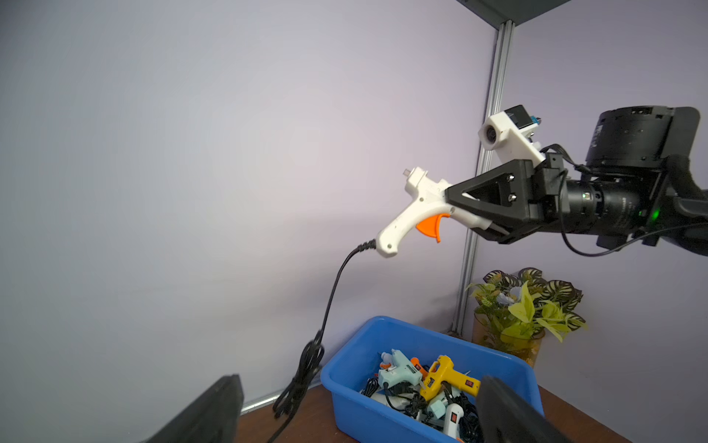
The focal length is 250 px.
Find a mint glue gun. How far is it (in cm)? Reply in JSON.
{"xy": [402, 371], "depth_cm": 57.1}
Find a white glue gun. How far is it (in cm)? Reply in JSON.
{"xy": [424, 214], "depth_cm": 27.8}
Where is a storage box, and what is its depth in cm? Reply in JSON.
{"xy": [367, 420], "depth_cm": 46.1}
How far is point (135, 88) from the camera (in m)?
0.371
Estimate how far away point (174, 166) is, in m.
0.418
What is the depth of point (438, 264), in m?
0.803
